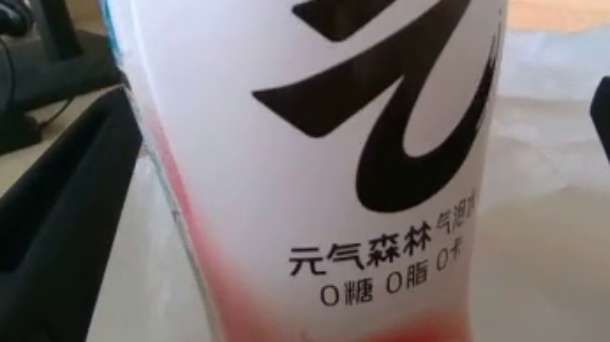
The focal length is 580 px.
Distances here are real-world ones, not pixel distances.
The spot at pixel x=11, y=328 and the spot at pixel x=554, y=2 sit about 39 centimetres from each other.
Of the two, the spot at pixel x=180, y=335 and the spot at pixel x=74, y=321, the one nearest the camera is the spot at pixel x=74, y=321.
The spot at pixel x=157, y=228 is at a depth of 27 centimetres.
